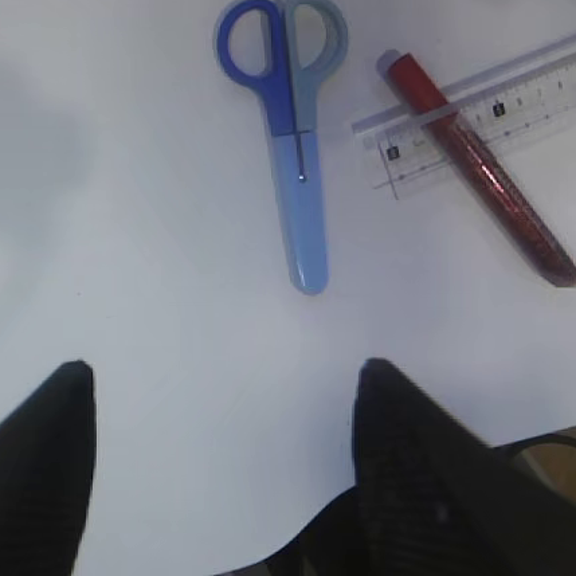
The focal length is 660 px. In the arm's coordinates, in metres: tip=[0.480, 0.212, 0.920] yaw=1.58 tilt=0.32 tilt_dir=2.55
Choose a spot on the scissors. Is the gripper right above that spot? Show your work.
Scissors: pixel (286, 86)
Where the gripper would land: (152, 271)
Gap right in the picture ≈ 0.054 m
Gap up in the picture ≈ 0.076 m
Picture right, in the arm's axes = (cos(yaw), sin(yaw)) = (cos(1.58), sin(1.58)) = (-0.009, 1.000)
Picture up, in the arm's axes = (-sin(yaw), cos(yaw)) = (-1.000, -0.009)
Move = gap right × picture right + gap up × picture up = 0.054 × (-0.009, 1.000) + 0.076 × (-1.000, -0.009) = (-0.076, 0.053) m
New position = tip + move = (0.480, 0.212) + (-0.076, 0.053) = (0.404, 0.265) m
Length of the move = √((-0.076)² + 0.053²) = 0.093 m
Lined up (within 0.02 m)? 0.093 ≥ 0.02, so no
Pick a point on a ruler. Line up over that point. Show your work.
Ruler: pixel (560, 85)
Where the gripper would land: (152, 271)
Gap right in the picture ≈ 0.175 m
Gap up in the picture ≈ 0.078 m
Picture right, in the arm's axes = (cos(yaw), sin(yaw)) = (cos(1.58), sin(1.58)) = (-0.009, 1.000)
Picture up, in the arm's axes = (-sin(yaw), cos(yaw)) = (-1.000, -0.009)
Move = gap right × picture right + gap up × picture up = 0.175 × (-0.009, 1.000) + 0.078 × (-1.000, -0.009) = (-0.080, 0.174) m
New position = tip + move = (0.480, 0.212) + (-0.080, 0.174) = (0.400, 0.386) m
Length of the move = √((-0.080)² + 0.174²) = 0.192 m
Lined up already (within 0.02 m)? 0.192 ≥ 0.02, so no
